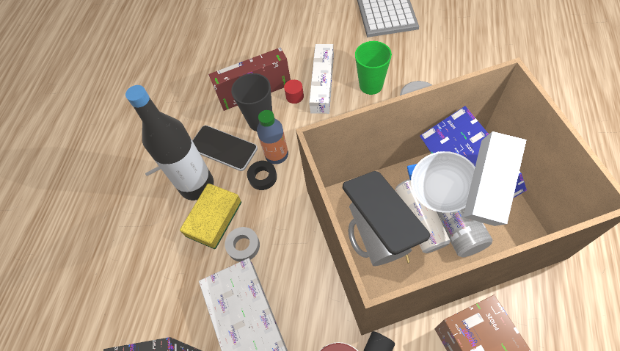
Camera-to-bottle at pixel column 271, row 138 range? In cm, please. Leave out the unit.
84.7

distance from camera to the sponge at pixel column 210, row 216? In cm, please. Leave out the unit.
84.6

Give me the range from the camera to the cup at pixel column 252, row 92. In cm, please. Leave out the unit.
94.9

